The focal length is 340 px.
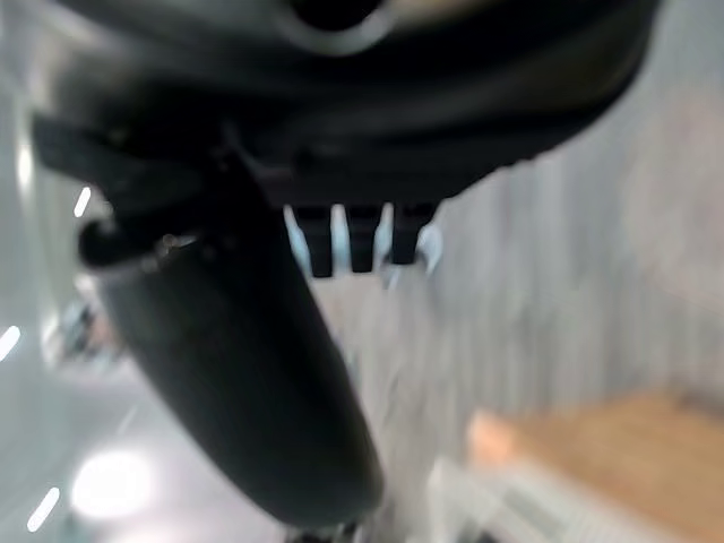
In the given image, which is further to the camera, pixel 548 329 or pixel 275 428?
pixel 548 329

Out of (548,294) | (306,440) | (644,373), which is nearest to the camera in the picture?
(306,440)

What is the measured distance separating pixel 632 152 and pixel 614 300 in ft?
1.112

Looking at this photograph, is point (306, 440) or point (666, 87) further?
point (666, 87)

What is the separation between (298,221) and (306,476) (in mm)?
76

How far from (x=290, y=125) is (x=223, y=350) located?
4.4 centimetres

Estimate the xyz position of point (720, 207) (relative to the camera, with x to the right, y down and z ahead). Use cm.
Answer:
(64.6, -13.6, 60.6)

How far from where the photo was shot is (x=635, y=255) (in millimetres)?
767

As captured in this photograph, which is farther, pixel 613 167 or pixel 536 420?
pixel 613 167

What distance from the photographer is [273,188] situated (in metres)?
0.085

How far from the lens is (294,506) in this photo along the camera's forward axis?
0.313 ft

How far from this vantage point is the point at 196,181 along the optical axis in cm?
5.9

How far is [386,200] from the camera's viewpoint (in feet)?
0.285

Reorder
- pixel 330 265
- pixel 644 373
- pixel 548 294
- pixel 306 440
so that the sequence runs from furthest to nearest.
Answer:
pixel 548 294 → pixel 644 373 → pixel 330 265 → pixel 306 440

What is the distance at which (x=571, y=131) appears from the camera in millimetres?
67

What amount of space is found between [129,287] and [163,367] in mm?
17

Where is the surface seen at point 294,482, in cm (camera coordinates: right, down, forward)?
(-1.8, 5.4, 9.3)

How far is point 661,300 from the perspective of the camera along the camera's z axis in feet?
2.380

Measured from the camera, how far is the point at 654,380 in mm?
759

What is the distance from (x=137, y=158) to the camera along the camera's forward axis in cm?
5.3

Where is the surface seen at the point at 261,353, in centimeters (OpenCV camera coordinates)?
(-2.1, 1.5, 7.2)

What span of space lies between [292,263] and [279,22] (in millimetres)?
45

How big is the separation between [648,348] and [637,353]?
0.031m
